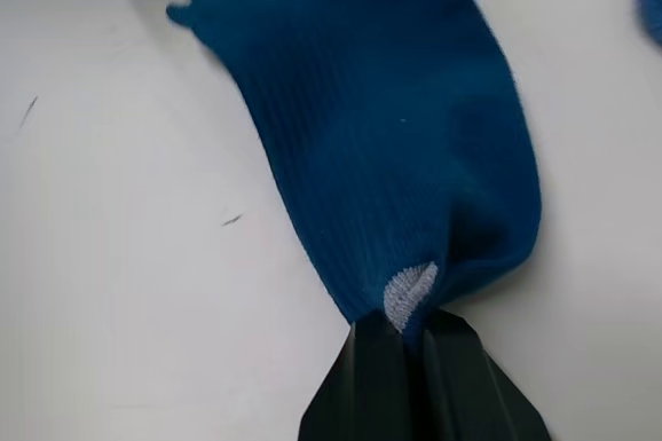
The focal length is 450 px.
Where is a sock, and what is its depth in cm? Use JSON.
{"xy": [420, 223], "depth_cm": 9.5}
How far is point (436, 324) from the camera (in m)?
0.08
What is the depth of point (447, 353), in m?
0.07
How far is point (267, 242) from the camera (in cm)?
12.3
